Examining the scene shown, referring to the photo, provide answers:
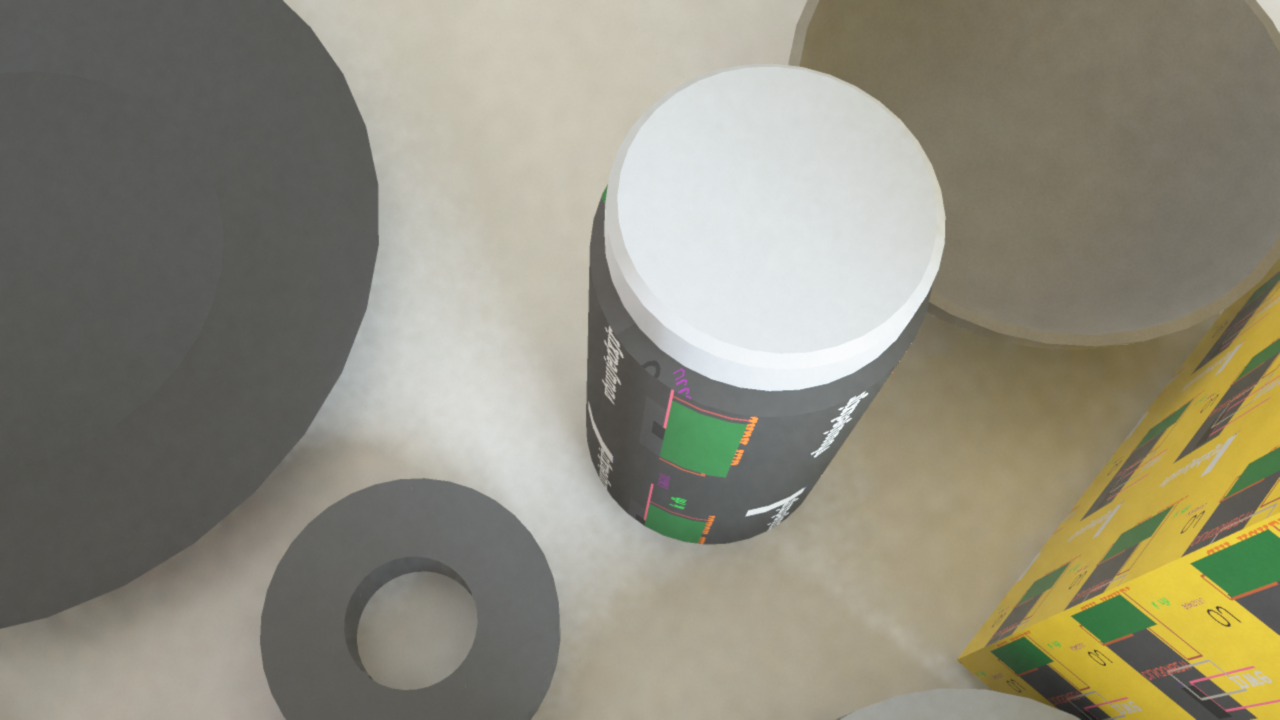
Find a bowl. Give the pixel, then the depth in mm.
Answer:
[1078, 153], 377 mm

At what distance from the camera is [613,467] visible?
305 millimetres

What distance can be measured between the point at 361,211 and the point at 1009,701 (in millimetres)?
206

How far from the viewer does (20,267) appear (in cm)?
34.8

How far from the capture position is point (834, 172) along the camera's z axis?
223 millimetres

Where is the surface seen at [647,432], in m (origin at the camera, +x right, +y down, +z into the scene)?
(0.002, 0.015, 0.259)

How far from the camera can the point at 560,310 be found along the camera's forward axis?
13.98 inches

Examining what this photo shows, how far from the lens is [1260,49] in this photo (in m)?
0.345

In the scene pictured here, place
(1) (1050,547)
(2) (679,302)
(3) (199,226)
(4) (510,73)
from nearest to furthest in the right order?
(2) (679,302)
(1) (1050,547)
(3) (199,226)
(4) (510,73)

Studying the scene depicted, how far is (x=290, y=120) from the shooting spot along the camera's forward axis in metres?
0.356

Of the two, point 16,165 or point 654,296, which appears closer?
point 654,296

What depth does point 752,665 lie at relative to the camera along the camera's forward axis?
12.71 inches

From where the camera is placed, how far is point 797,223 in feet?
0.717

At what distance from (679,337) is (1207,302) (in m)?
0.171

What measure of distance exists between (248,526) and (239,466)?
21 mm

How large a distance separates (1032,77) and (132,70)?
0.269 m

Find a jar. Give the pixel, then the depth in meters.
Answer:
[750,293], 0.214 meters

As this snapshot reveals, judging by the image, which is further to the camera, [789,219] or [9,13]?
[9,13]

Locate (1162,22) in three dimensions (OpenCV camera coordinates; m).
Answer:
(0.152, -0.098, 0.366)
